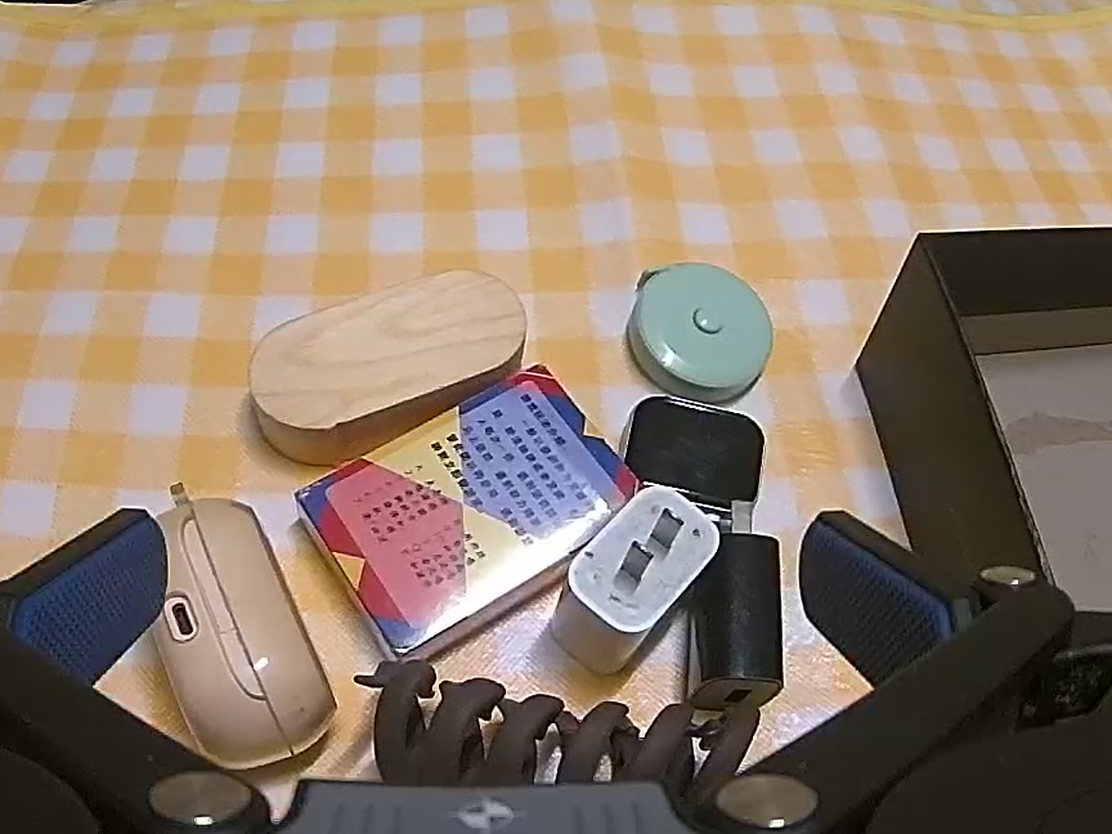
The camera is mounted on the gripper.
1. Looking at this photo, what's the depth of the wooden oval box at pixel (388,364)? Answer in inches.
11.7 in
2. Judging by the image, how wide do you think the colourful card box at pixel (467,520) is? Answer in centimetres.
6.0 cm
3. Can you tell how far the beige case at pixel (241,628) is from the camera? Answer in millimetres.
225 mm
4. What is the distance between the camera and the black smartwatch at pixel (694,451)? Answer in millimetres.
296 mm
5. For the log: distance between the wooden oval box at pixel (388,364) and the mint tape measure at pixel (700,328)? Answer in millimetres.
105 mm
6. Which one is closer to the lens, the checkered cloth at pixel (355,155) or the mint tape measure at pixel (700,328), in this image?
The mint tape measure
